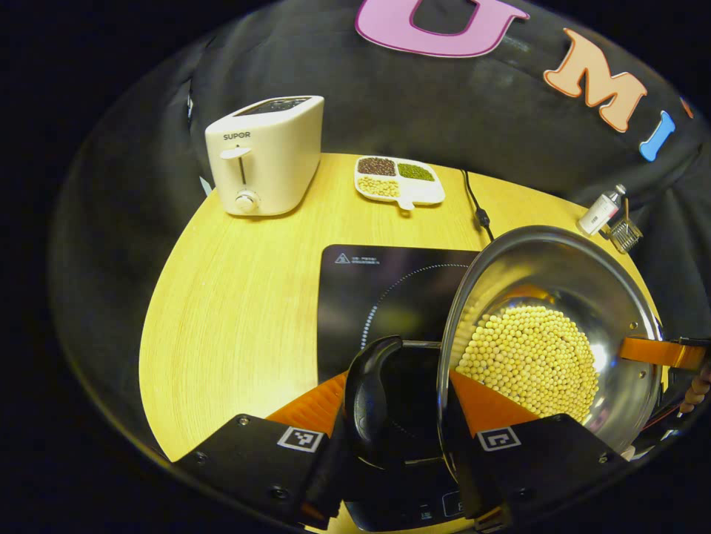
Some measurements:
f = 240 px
How far is the spot at column 344, row 274 from me, looking through this camera? Answer in a sentence.
From the lens, the spot at column 344, row 274 is about 213 millimetres away.
I'd like the distance from the camera to the spot at column 560, row 199. Answer in a sentence.
Looking through the camera, the spot at column 560, row 199 is about 466 millimetres away.
Give me the depth of the spot at column 478, row 196. Answer in a sentence.
In this image, the depth of the spot at column 478, row 196 is roughly 404 millimetres.
How far is the spot at column 353, row 236 from where the picture was taken? Answer in a sentence.
Measured from the camera, the spot at column 353, row 236 is 310 millimetres away.
Tell me if the spot at column 204, row 232 is beyond 200 millimetres from the camera.
Yes
Please determine how far apart the spot at column 353, row 236 and the spot at column 204, row 232 are. Answer in a sentence.
The estimated distance from the spot at column 204, row 232 to the spot at column 353, row 236 is 229 millimetres.
Tell me how far into the scene the spot at column 591, row 288 sits, measured from the camera. Answer in a sentence.
The estimated depth of the spot at column 591, row 288 from the camera is 141 millimetres.
how far away is the spot at column 560, row 199 from the spot at column 478, row 196
Answer in a sentence.
The direct distance between the spot at column 478, row 196 and the spot at column 560, row 199 works out to 353 millimetres.
